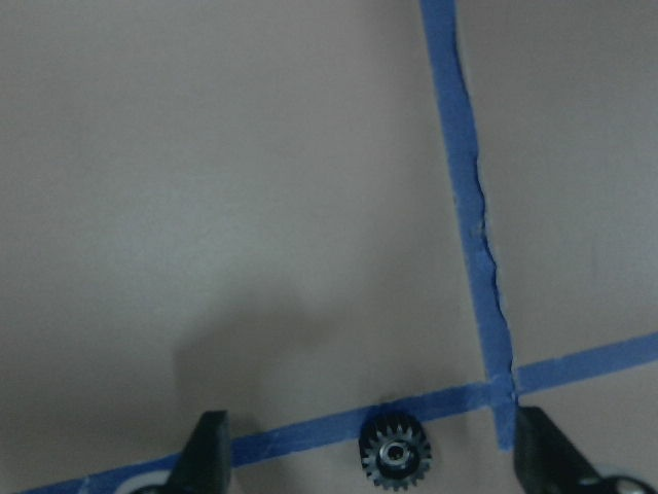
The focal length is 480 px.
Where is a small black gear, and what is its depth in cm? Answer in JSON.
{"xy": [396, 453], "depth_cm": 15.9}
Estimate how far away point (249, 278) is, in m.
0.149
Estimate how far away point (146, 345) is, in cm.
15.2
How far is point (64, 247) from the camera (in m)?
0.144
